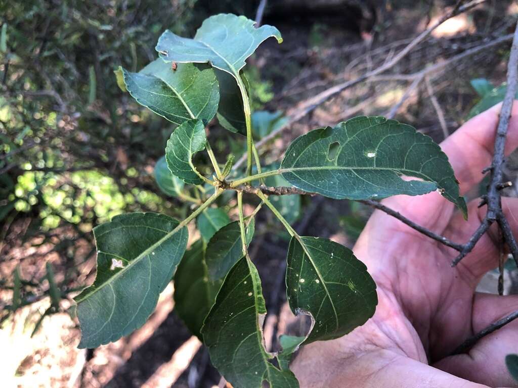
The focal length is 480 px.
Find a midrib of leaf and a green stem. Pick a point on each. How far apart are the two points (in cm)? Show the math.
Midrib of leaf: pixel (154, 245), depth ≈ 20.5 cm
Green stem: pixel (247, 123), depth ≈ 20.4 cm
Gap in the image plane ≈ 6.6 cm
Depth gap = 20.5 − 20.4 = 0.1 cm
Straight-line distance = √(gap in the image plane² + depth gap²) = √(6.6² + 0.1²) = 6.6 cm
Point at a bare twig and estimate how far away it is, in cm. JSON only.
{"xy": [413, 225], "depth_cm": 22.5}
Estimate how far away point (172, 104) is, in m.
0.22
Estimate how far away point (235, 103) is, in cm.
24.1
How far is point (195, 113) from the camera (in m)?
0.22
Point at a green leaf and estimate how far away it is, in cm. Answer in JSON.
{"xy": [369, 162], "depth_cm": 19.6}
